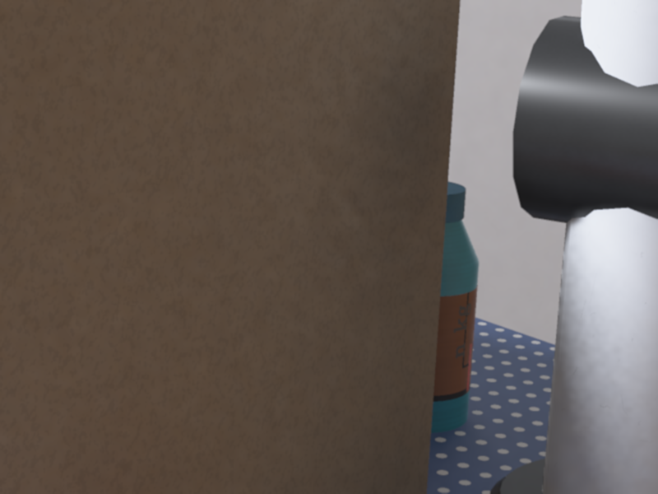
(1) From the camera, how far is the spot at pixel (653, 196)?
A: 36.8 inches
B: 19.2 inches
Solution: B
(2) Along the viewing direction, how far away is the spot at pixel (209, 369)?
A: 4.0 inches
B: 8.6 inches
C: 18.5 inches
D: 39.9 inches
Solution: C
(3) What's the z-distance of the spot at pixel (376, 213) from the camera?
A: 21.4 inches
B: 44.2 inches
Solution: A
